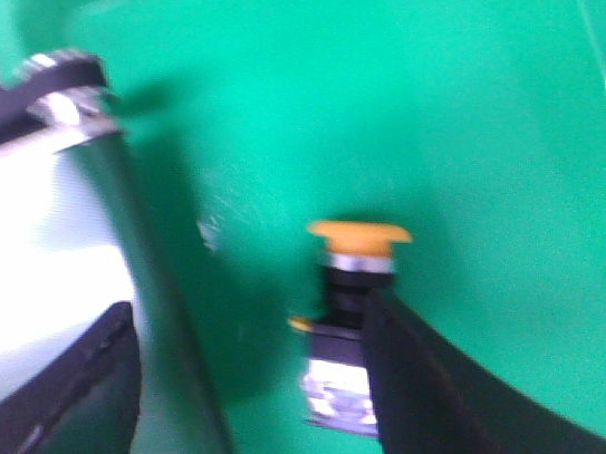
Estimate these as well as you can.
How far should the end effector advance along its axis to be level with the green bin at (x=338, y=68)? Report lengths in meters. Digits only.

0.145

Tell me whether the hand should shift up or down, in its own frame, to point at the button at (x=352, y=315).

down

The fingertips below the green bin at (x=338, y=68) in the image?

yes

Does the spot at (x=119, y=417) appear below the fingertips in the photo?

yes

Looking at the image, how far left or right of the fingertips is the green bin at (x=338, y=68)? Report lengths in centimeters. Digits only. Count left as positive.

-3.6

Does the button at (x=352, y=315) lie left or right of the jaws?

right

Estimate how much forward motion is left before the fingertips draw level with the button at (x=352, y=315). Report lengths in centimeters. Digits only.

8.1

